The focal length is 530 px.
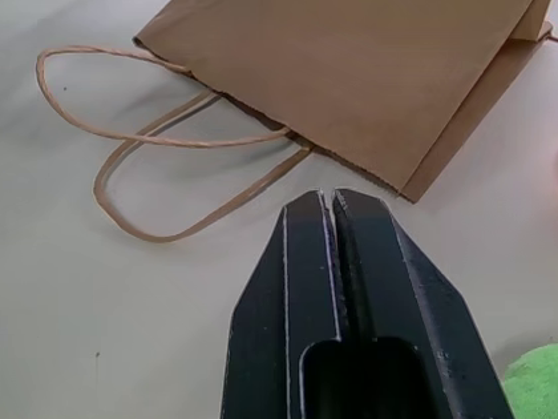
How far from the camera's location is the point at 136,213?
256mm

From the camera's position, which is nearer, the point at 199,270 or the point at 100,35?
the point at 199,270

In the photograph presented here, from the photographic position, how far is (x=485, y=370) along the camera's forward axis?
0.206 ft

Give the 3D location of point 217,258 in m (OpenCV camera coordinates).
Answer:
(-0.027, 0.021, 0.234)

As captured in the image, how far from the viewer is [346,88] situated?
0.26m

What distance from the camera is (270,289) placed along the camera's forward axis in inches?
2.82

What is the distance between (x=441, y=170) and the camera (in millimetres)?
250

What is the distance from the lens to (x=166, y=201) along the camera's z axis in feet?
0.85

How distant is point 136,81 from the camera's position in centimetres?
32.3

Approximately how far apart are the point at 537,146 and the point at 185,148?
0.18m

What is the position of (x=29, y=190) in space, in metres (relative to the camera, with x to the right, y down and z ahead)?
(-0.131, -0.010, 0.276)

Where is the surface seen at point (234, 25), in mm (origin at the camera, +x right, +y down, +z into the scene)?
(-26, -107, 298)

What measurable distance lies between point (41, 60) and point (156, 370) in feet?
0.78

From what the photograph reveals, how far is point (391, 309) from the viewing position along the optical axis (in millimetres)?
65

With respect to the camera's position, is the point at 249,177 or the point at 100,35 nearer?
the point at 249,177

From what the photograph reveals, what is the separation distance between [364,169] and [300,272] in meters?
0.18

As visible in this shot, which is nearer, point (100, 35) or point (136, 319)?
point (136, 319)

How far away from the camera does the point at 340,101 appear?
25.7 centimetres

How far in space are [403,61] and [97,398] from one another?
20.0 centimetres

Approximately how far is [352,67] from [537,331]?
0.478 feet
